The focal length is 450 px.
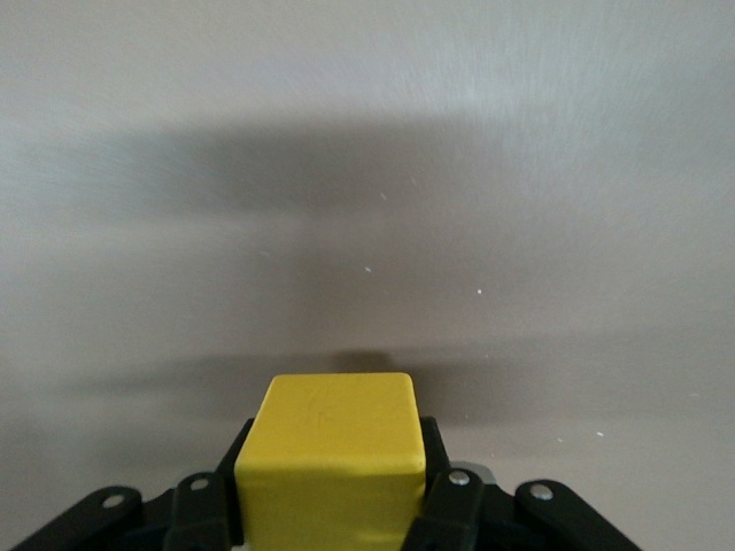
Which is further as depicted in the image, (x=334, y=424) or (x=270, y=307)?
(x=270, y=307)

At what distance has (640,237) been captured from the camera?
15.7cm

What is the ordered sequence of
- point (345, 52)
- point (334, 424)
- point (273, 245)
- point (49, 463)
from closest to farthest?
point (334, 424) < point (345, 52) < point (273, 245) < point (49, 463)

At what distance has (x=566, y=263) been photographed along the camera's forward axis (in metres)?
0.162

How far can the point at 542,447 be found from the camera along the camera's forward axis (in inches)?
7.32

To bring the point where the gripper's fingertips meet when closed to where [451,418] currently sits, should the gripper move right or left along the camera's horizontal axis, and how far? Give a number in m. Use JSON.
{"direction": "right", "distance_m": 0.045}

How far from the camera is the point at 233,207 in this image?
16.5 centimetres

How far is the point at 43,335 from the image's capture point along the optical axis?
0.620 feet

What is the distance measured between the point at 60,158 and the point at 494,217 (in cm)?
16.2

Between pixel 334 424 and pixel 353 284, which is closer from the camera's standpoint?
pixel 334 424

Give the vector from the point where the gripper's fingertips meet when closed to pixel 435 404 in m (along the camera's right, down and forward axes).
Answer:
(0.038, -0.007, 0.020)

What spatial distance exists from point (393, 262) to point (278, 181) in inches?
2.02

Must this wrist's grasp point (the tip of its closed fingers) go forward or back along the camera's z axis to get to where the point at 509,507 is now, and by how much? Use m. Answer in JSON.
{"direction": "back", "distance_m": 0.055}

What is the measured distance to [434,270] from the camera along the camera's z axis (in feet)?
0.546

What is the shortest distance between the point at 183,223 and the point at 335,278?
0.062 metres

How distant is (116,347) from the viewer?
0.188m

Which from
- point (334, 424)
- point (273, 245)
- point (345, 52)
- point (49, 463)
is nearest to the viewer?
point (334, 424)

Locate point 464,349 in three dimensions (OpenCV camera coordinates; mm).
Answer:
(37, 28, 175)

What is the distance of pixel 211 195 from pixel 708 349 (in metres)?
0.196

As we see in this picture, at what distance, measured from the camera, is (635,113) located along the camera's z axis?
0.475ft

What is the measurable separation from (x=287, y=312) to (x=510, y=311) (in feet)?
0.283

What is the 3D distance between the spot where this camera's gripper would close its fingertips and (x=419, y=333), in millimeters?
49

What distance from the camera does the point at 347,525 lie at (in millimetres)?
111

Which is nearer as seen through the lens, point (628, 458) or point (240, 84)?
point (240, 84)

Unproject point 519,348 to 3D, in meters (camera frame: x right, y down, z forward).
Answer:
(0.058, 0.028, 0.173)

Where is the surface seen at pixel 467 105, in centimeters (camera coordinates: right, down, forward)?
(3.3, -5.8, 14.8)

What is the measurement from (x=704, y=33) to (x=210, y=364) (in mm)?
210
